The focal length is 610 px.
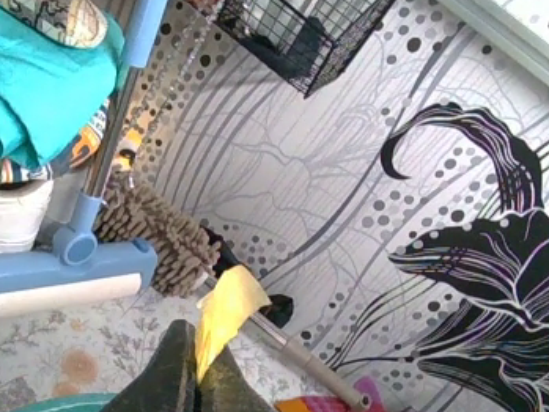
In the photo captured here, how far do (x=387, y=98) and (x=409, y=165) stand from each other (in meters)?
0.087

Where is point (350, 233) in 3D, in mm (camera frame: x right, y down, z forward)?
(99, 38, 838)

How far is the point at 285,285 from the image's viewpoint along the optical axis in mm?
897

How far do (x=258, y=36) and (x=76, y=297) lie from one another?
1.085 ft

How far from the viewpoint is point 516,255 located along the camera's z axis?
0.772m

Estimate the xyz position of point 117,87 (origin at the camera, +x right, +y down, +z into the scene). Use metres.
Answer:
(-0.142, -0.106, 0.551)

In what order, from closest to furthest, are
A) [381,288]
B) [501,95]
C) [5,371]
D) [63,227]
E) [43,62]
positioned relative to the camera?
[43,62]
[5,371]
[63,227]
[501,95]
[381,288]

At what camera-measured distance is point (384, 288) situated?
0.846 metres

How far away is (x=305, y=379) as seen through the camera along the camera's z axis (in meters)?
0.790

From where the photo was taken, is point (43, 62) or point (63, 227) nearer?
point (43, 62)

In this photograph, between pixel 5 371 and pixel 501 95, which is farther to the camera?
pixel 501 95

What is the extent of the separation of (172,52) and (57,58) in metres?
0.381

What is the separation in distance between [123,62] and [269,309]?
0.485 metres

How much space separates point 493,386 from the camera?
834mm

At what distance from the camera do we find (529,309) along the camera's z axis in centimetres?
78.7

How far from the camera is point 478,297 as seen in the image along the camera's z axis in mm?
805

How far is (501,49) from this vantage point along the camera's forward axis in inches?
27.89

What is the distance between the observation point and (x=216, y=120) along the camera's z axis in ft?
2.808

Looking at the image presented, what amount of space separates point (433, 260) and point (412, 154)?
0.140 metres

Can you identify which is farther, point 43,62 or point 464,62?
point 464,62

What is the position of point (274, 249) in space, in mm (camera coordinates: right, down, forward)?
(-1, 63, 885)

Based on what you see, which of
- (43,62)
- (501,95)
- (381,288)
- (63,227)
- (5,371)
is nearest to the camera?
(43,62)

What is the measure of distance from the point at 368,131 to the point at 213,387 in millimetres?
709
